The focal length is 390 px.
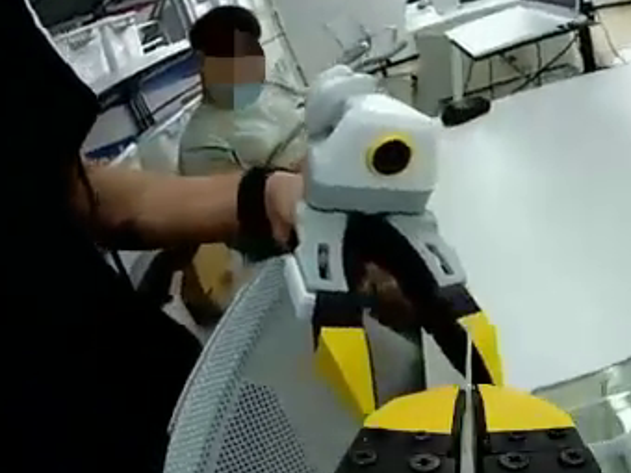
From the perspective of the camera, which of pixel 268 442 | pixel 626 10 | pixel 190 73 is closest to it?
pixel 268 442

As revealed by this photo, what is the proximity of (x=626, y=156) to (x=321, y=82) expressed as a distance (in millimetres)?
427

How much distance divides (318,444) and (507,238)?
11.81 inches

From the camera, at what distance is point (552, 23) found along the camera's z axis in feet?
2.090

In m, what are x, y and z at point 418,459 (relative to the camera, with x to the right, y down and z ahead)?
(0.018, 0.046, 0.070)

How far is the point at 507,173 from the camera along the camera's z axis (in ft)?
1.617

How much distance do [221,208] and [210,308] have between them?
1.474 m

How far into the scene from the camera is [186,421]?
0.721 feet

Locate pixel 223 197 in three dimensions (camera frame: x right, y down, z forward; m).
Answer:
(-0.090, -0.035, 0.371)

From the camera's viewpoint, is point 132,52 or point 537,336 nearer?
point 537,336

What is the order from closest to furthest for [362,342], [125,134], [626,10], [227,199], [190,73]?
[362,342] → [227,199] → [125,134] → [190,73] → [626,10]

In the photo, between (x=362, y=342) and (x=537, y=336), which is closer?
(x=362, y=342)

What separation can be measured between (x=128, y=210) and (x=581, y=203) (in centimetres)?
51.9

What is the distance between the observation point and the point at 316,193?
226 mm

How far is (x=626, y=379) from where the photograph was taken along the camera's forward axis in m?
0.198

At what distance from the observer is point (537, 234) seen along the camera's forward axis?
380mm

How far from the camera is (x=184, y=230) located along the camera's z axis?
1.309 ft

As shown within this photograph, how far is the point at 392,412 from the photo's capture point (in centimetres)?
9.4

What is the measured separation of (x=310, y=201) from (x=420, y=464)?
179mm

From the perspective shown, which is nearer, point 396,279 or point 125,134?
point 396,279

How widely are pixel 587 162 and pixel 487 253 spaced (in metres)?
0.205

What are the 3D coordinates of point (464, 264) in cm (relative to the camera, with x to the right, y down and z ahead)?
(16.2, 3.2, 40.7)

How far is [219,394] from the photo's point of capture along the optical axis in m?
0.242
